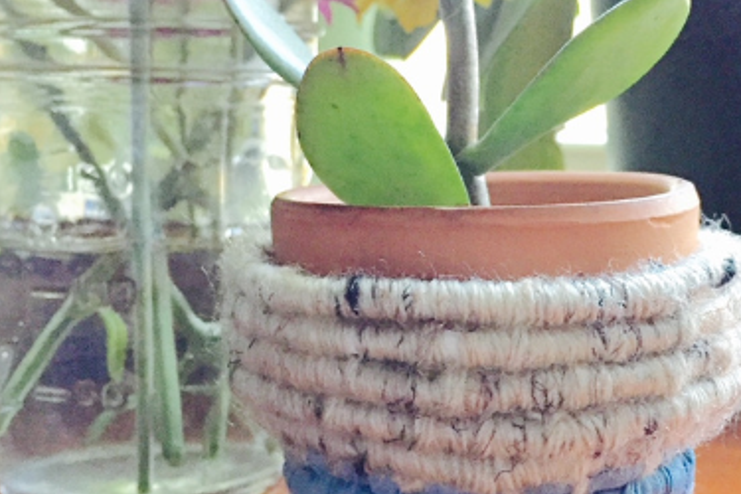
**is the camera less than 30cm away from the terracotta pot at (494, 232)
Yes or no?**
Yes

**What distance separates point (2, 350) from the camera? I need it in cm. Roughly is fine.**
It's 33cm away.

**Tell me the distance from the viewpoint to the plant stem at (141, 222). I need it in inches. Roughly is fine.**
That's 12in.

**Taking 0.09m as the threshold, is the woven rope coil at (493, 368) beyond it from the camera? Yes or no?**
Yes

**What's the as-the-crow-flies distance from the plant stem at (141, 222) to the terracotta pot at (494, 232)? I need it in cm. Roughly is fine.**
The distance is about 11cm.

